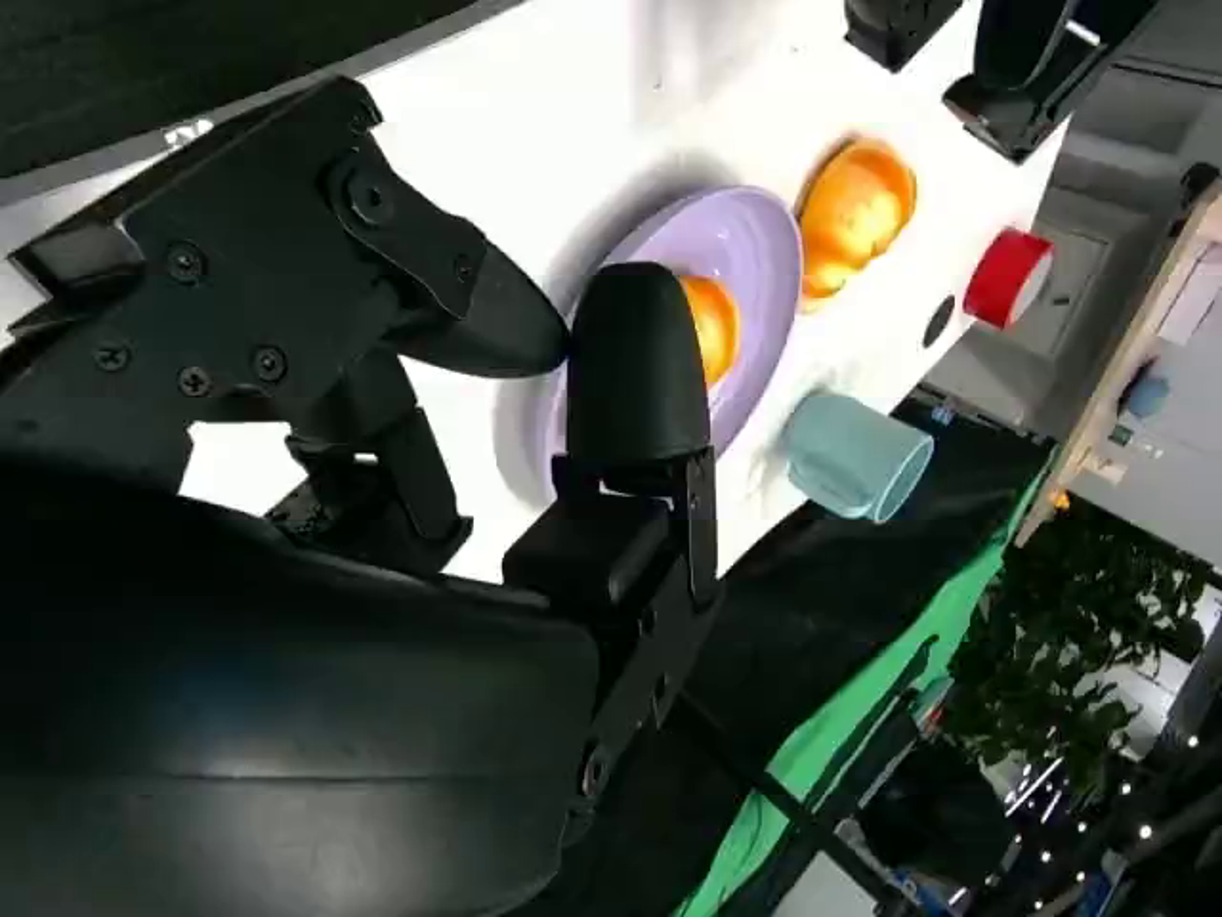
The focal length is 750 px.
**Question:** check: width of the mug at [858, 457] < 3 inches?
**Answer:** No

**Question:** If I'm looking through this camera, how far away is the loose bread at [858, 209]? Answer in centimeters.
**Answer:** 41.5 centimeters.

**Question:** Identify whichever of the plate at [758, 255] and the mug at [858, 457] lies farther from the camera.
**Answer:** The mug is the more distant one.

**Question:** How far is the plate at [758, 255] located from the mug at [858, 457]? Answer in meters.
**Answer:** Roughly 0.212 meters in a straight line.

